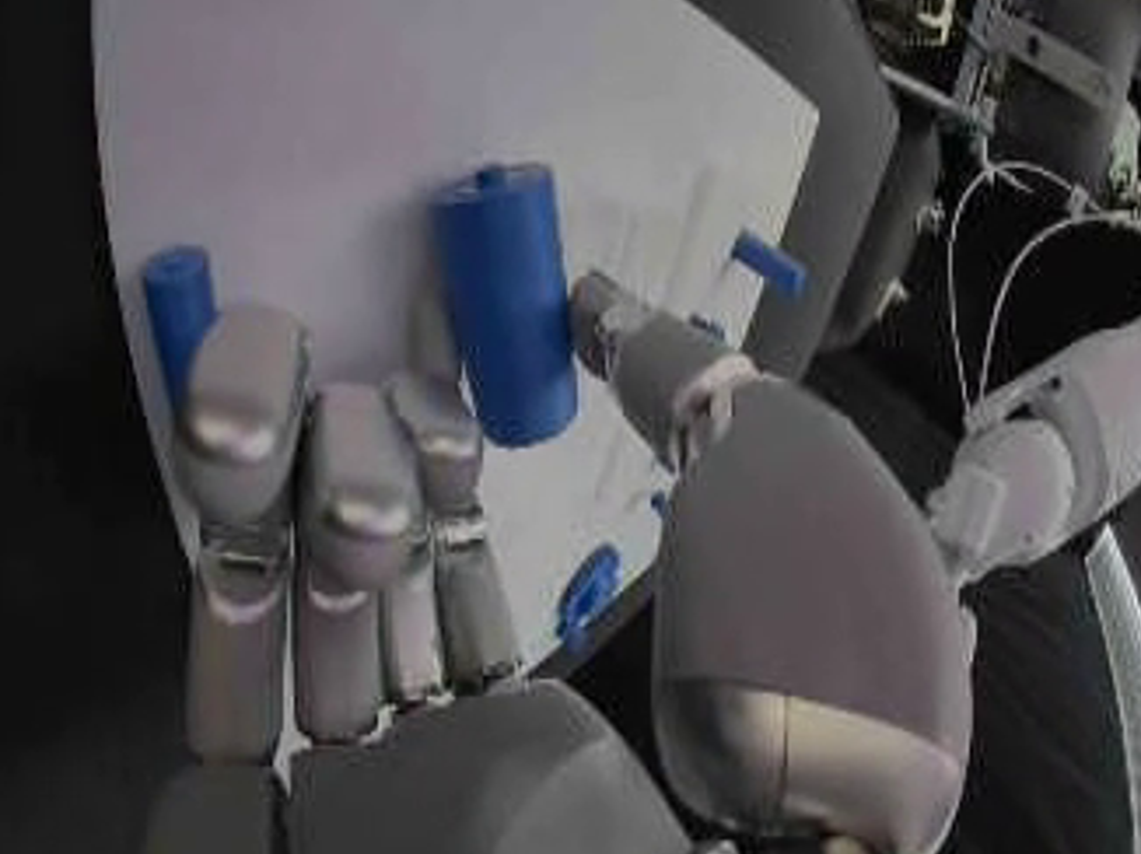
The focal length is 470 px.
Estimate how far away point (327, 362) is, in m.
0.124
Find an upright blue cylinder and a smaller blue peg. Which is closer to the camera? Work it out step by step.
Upright blue cylinder: at (509, 295), depth: about 11.7 cm
Smaller blue peg: at (176, 313), depth: about 7.7 cm
Compare the depths: 7.7 < 11.7
Closer: smaller blue peg
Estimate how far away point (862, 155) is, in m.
0.400
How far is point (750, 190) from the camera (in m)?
0.237
